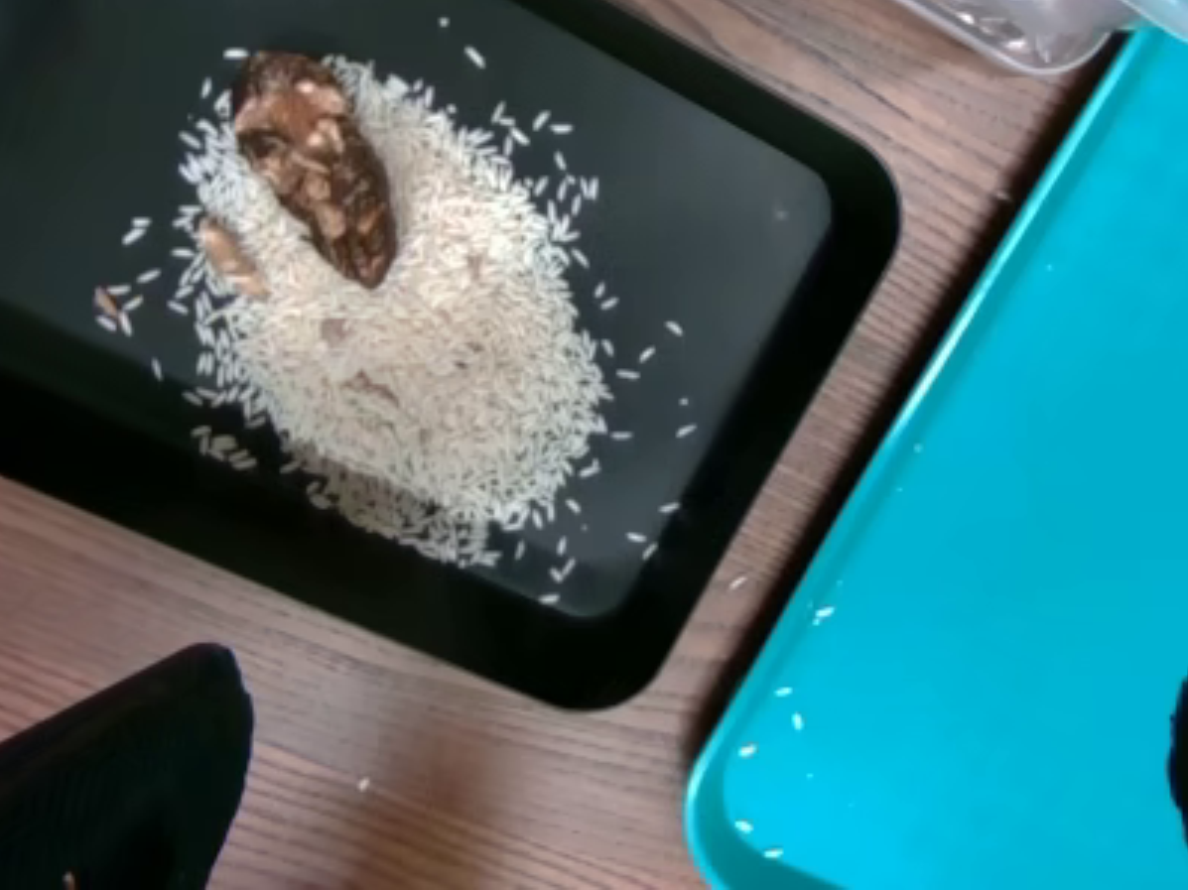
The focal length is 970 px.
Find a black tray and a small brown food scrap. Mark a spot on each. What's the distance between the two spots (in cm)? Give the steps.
Black tray: at (13, 13), depth: about 26.3 cm
Small brown food scrap: at (305, 147), depth: about 25.8 cm
Gap in the image plane: about 9.2 cm
Depth gap = 26.3 - 25.8 = 0.5 cm
Straight-line distance = sqrt(gap in the image plane^2 + depth gap^2) = sqrt(9.2^2 + 0.5^2) = 9.2 cm
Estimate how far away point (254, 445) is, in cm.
29.5
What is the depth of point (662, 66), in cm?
28.4
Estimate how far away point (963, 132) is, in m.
0.301
